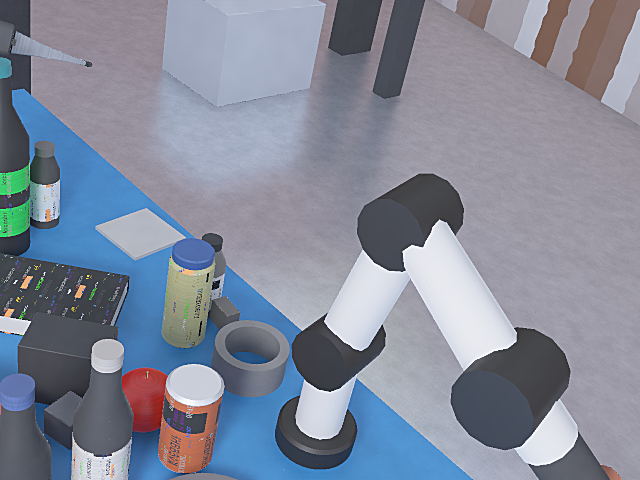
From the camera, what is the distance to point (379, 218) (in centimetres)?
80.5

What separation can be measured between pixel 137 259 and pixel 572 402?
152.3cm

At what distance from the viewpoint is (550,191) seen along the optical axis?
342.8 centimetres

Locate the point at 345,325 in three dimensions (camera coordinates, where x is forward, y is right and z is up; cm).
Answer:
(90.3, 2.8, -9.5)

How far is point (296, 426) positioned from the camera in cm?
101.8

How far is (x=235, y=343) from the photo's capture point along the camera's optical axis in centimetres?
114.7

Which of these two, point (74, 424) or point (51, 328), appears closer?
point (74, 424)

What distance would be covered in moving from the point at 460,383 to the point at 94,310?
60.6 centimetres

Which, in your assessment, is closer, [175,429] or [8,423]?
[8,423]

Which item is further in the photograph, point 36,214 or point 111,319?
point 36,214

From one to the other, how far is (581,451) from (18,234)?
86.5 centimetres

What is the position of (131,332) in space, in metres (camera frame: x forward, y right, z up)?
(1.152, -0.266, -0.131)

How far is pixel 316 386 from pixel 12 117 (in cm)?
57.4

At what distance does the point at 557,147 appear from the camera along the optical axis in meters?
3.820

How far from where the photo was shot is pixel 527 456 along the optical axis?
735 mm

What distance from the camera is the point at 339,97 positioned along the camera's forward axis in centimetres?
381.5

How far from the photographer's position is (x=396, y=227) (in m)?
0.796
